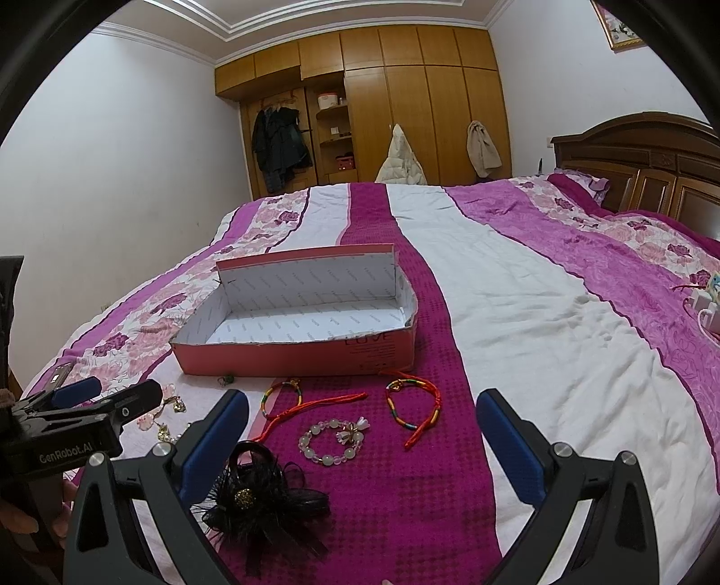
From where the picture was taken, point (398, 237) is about 72.6cm away.
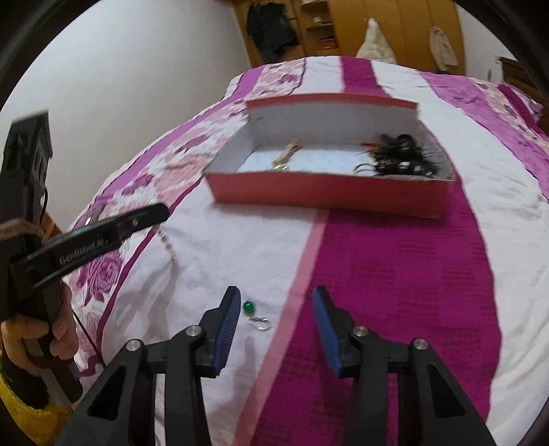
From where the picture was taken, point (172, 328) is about 15.7cm away.
